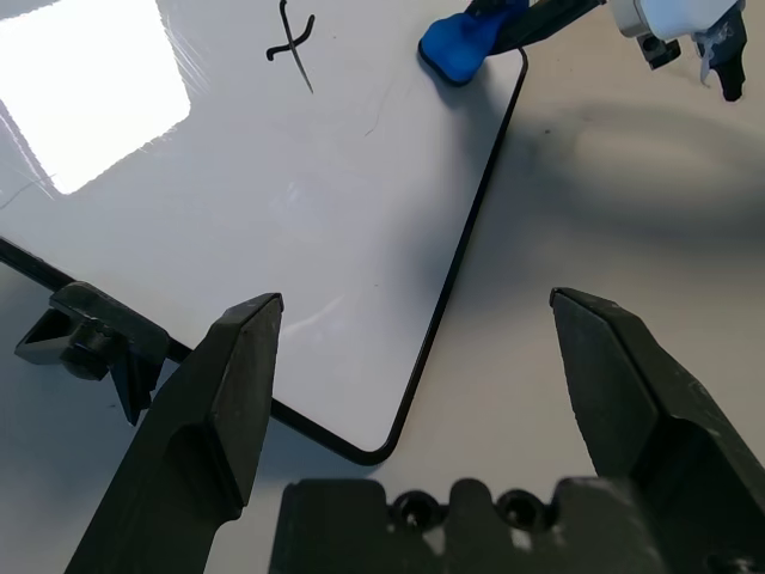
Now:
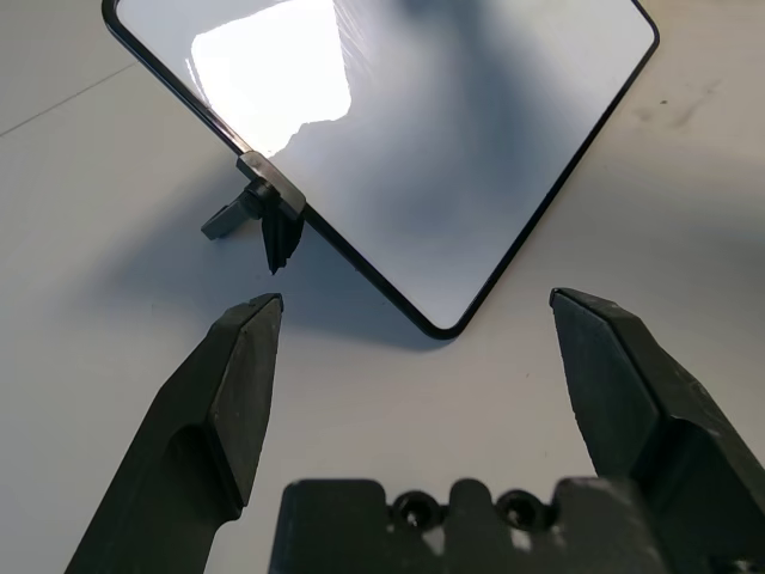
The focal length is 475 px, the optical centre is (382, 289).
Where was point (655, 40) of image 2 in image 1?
[524, 63]
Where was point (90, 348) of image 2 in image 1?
out of view
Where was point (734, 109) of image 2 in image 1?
[611, 135]
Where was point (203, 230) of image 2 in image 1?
[22, 357]
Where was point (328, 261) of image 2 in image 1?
hidden
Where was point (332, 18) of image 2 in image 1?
[170, 68]
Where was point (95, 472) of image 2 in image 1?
out of view
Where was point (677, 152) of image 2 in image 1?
[572, 185]
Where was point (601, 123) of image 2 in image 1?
[493, 158]
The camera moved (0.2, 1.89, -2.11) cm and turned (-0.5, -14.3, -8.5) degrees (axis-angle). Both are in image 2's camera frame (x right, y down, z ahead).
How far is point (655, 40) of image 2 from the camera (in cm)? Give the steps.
In image 1: (524, 63)
Lens distortion: small
With the camera's turn undone = (524, 63) rotated by (0.5, 14.3, 8.5) degrees = (706, 65)
Disparity in x = 706 - 655 = 51 px
Pixels from centre = 706 - 382 = 324 px
Depth = (focal length × move right - pixels from centre × move ahead) / disparity = (475 × 0.2 - 324 × (-2.11)) / 51 = (95 - (-683.64)) / 51 = 778.64 / 51 = 15.3 cm
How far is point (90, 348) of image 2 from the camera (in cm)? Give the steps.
In image 1: out of view, so can't triangulate
Depth ≈ 11.7 cm
